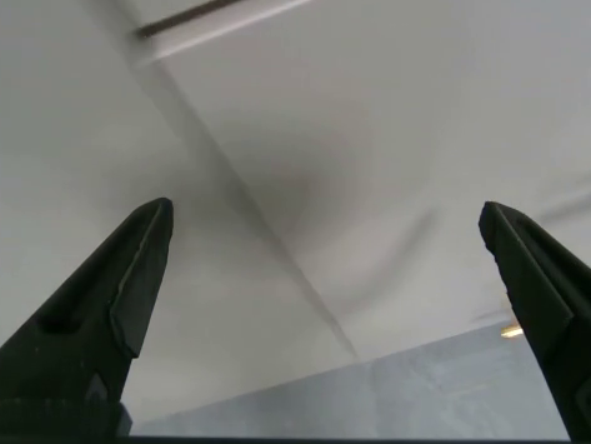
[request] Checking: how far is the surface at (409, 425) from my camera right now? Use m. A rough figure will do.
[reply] Depth: 0.52m.
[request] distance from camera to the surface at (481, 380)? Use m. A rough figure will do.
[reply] About 0.52m.
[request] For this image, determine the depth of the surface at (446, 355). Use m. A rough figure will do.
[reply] That's 0.55m.
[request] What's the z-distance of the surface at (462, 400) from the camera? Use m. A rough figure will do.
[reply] Roughly 0.51m from the viewpoint.
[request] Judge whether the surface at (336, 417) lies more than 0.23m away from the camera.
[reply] Yes
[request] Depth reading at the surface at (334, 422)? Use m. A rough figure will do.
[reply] Maybe 0.55m.
